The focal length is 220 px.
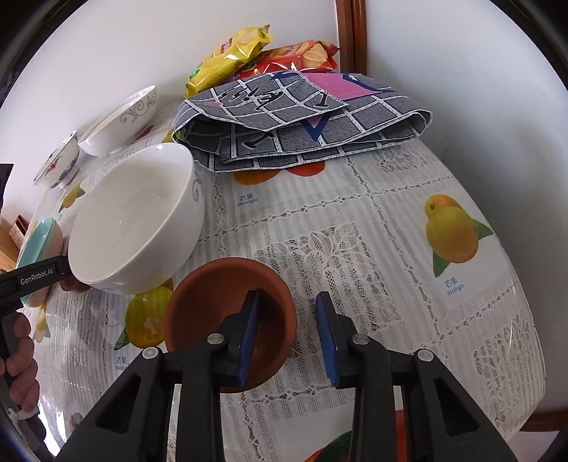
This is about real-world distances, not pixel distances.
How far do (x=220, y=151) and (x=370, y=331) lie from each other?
0.187 metres

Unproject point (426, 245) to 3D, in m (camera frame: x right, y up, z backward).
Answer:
(0.100, -0.002, -0.137)

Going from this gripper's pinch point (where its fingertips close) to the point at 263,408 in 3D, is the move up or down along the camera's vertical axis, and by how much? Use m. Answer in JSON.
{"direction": "down", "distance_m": 0.057}

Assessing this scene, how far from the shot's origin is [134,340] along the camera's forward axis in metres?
0.122

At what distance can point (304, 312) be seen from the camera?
125 mm

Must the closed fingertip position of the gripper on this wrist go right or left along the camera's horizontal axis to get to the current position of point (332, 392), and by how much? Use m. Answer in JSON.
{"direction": "right", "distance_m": 0.023}

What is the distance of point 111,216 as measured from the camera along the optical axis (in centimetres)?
14.4

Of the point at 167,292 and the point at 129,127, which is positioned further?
the point at 129,127

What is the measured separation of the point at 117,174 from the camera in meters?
0.144

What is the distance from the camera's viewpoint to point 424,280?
4.89 inches

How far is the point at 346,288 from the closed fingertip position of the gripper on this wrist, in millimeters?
36

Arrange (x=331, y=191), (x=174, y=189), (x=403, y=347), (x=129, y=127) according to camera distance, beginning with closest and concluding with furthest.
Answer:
(x=403, y=347)
(x=174, y=189)
(x=331, y=191)
(x=129, y=127)

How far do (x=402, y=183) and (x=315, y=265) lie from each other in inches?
4.34

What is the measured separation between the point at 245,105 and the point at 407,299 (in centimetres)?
25.2

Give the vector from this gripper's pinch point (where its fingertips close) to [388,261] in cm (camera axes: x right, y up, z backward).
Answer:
(6.5, 2.4, -0.6)

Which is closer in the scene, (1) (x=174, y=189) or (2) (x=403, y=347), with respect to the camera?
(2) (x=403, y=347)

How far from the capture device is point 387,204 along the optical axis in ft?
0.522

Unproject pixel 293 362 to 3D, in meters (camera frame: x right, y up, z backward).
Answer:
(0.003, -0.068, -0.110)

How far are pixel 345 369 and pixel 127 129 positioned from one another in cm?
42.4

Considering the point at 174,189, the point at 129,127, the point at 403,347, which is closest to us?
the point at 403,347

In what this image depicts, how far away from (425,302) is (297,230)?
102 millimetres

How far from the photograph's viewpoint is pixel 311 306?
126mm

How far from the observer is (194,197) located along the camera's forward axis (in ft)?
0.387

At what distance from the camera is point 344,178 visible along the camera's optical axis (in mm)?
177

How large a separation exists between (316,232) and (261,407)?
0.392ft

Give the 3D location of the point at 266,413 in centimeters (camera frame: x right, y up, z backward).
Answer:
(-1.3, -9.7, -9.5)

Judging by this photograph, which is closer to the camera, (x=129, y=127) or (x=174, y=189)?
(x=174, y=189)
